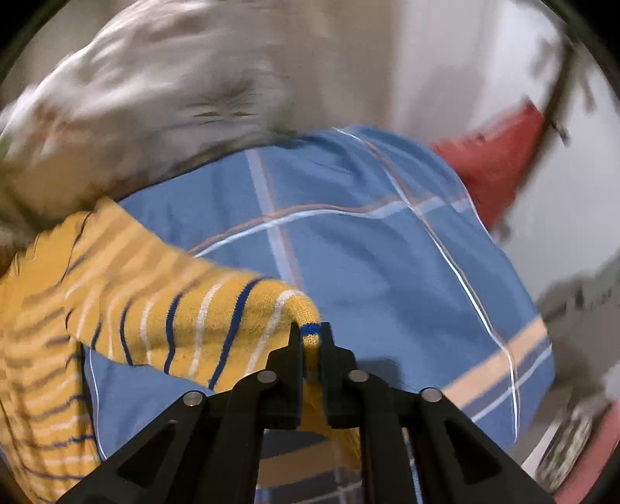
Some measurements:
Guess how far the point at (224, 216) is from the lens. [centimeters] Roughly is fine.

23 centimeters.

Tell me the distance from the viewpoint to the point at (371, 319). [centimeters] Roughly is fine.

18 centimeters.

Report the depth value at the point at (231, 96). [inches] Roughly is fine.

9 inches.

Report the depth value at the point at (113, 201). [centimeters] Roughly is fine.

26 centimeters.

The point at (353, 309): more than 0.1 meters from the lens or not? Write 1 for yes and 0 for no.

1

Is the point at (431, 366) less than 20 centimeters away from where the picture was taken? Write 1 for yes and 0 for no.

1

